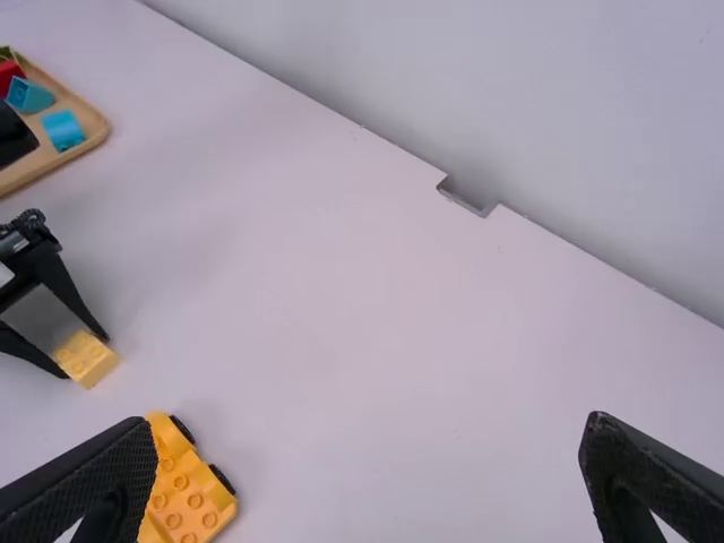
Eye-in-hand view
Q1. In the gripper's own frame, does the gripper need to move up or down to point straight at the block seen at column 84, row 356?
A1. Down.

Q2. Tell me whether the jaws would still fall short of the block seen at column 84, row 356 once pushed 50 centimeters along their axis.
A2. No.

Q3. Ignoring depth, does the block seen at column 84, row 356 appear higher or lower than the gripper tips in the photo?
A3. Higher.

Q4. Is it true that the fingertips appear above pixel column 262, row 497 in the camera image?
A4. Yes.

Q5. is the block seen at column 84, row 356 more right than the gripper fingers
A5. No.

